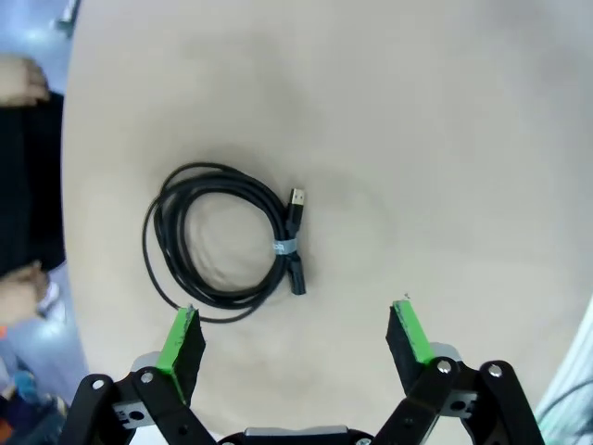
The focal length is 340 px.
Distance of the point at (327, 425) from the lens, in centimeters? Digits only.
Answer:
33.3
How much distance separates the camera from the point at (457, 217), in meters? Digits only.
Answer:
0.251
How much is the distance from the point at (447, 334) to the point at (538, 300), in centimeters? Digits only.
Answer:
9.5
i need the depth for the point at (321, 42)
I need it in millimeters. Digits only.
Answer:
241
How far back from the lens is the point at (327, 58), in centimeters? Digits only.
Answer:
24.3
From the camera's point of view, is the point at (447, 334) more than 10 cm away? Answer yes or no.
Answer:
Yes
